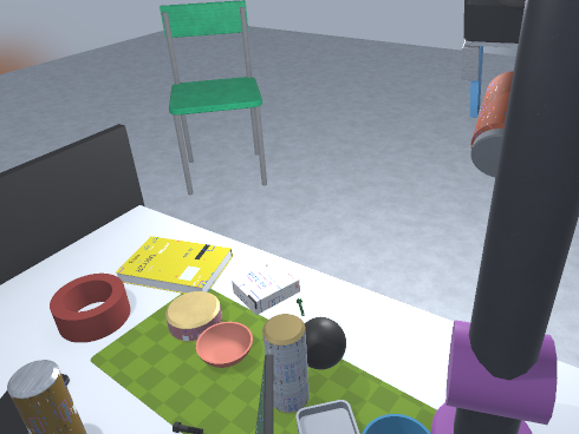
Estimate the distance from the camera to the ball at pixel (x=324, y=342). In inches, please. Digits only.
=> 27.5
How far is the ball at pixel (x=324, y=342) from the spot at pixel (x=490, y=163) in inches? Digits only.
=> 12.9
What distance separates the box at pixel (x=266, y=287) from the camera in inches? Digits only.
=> 33.8
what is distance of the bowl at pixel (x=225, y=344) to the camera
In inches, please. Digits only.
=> 31.1
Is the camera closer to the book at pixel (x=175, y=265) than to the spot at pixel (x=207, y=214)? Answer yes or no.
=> yes
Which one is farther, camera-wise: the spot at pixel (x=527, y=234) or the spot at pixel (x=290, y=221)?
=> spot at pixel (x=290, y=221)
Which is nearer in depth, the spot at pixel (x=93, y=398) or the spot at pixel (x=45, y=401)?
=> spot at pixel (x=45, y=401)
